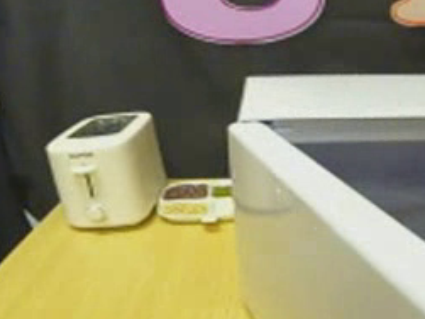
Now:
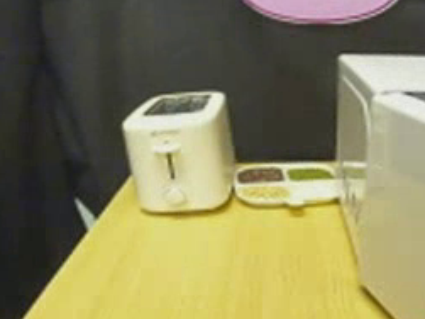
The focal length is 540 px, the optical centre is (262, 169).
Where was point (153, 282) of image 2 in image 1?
[72, 296]
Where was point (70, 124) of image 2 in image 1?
[14, 143]
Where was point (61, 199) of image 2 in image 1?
[11, 212]
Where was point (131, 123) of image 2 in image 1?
[54, 145]
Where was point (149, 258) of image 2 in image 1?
[70, 273]
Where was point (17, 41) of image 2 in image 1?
out of view
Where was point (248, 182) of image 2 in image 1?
[172, 199]
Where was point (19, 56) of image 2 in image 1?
out of view
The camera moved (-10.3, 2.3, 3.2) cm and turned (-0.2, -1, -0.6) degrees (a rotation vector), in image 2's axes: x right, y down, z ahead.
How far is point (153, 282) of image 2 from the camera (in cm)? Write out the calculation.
Same point in image 1: (72, 296)
Lens distortion: too large to triangulate
Estimated depth ≈ 53.6 cm
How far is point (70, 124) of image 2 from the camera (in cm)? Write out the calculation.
Same point in image 1: (14, 143)
Lens distortion: too large to triangulate
Estimated depth ≈ 87.3 cm
